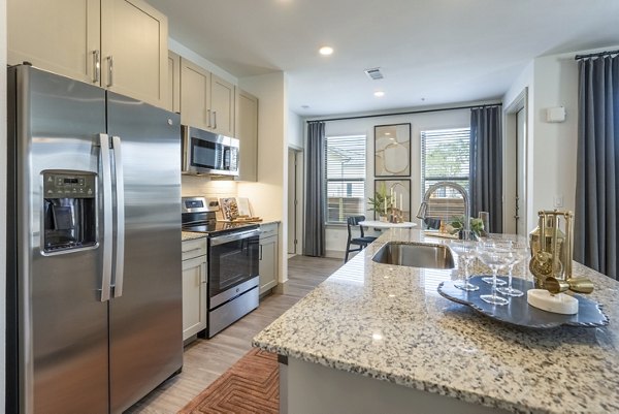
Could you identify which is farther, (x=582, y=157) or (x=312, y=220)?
(x=312, y=220)

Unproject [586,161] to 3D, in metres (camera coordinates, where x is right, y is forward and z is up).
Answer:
(2.73, 3.07, 0.45)

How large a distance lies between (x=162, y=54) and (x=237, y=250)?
1720mm

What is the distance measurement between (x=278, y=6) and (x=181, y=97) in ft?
3.63

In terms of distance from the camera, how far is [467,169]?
5.13 m

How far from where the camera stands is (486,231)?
7.69 ft

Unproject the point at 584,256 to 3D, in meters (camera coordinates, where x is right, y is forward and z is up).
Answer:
(2.76, 3.13, -0.50)

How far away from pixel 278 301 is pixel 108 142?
2.55 m

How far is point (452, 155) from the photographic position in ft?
17.1

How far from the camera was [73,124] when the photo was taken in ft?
4.58

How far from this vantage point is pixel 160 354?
1.90 m

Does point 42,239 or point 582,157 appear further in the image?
point 582,157

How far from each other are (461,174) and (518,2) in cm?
312

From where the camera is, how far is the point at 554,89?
3.27 m

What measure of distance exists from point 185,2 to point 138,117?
1.27 metres

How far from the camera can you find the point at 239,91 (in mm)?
3553

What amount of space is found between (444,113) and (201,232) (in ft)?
14.8

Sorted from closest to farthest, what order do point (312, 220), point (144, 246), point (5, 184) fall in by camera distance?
1. point (5, 184)
2. point (144, 246)
3. point (312, 220)

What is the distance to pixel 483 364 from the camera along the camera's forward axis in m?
0.63

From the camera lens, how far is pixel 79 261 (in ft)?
4.67

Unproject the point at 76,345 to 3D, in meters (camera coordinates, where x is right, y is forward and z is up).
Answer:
(-1.06, 1.42, -0.63)

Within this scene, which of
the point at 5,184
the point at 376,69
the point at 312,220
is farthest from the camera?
the point at 312,220

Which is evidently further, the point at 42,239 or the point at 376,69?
the point at 376,69
